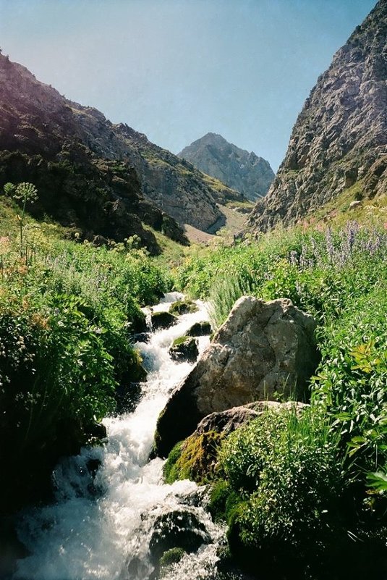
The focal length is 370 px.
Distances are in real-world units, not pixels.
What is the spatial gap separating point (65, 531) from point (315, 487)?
12.4 ft

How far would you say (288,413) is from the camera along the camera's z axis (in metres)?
4.92

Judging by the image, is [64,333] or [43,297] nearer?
[64,333]

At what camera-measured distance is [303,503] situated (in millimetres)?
3961

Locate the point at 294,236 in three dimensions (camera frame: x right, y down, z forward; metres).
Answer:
(4.48, -2.39, 16.48)

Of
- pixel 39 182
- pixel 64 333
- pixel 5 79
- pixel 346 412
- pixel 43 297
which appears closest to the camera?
pixel 346 412

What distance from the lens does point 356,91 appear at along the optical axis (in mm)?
77312

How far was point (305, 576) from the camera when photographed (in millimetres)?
3822

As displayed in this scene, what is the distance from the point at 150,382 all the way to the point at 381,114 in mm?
76105

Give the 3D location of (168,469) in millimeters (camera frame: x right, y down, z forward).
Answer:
(-446, 3162, 6520)

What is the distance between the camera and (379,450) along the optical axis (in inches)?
158

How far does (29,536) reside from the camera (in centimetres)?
521

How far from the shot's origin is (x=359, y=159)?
6488cm

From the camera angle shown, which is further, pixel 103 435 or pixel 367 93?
pixel 367 93

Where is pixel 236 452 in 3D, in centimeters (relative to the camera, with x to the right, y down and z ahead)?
(55, 209, 477)

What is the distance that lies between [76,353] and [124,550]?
2.84 m

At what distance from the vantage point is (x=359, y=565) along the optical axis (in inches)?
150

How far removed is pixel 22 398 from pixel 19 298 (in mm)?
1454

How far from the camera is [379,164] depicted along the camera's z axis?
53219 mm

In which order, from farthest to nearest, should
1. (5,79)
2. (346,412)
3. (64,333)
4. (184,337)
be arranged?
(5,79), (184,337), (64,333), (346,412)

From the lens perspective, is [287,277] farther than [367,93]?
No

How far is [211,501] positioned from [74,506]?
7.80ft

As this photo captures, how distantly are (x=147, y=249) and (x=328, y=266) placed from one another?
38.8 m
